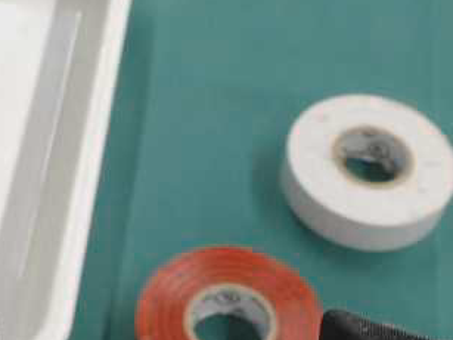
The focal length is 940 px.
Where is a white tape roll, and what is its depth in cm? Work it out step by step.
Pixel: (369, 170)
Edge pixels: (289, 133), (443, 210)
Apparent span = √((443 - 289)² + (210 - 133)²) = 172 px
Real span ≈ 7.4 cm
Depth = focal length × real span / apparent span = 940 × 7.4 / 172 = 40.4 cm
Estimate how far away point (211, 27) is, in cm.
48.1
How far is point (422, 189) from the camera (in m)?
0.41
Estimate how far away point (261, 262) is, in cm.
37.9
